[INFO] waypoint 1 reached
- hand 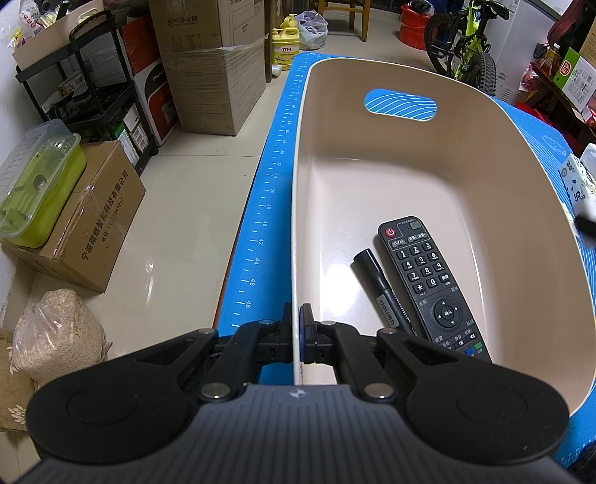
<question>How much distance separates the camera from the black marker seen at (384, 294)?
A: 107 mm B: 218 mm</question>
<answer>B</answer>
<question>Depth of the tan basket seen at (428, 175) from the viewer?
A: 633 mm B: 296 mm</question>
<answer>B</answer>
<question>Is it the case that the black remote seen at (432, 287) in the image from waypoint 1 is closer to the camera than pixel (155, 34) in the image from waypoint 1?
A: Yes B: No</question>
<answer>A</answer>
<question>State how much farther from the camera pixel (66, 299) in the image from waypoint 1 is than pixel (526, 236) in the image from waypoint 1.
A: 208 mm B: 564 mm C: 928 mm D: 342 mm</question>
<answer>D</answer>
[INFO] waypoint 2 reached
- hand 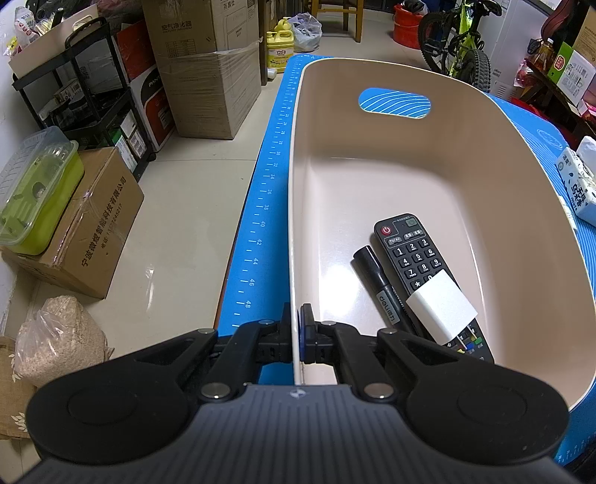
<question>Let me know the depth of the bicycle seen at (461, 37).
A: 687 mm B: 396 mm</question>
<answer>A</answer>
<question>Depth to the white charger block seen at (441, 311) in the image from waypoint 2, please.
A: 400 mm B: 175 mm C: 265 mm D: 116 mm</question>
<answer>B</answer>
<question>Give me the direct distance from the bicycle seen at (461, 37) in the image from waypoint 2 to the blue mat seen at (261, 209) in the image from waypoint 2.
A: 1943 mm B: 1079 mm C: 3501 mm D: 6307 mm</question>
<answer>B</answer>
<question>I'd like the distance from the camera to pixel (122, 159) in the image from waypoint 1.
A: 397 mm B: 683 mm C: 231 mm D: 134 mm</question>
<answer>B</answer>
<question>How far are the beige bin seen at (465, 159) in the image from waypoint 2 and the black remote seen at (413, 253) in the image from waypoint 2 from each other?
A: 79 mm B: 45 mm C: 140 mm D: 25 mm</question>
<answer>C</answer>
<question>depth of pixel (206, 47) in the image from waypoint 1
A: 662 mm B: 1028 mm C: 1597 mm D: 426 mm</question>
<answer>A</answer>
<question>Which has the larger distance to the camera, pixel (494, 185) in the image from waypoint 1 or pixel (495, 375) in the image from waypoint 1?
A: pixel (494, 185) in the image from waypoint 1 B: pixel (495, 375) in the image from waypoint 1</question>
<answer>A</answer>
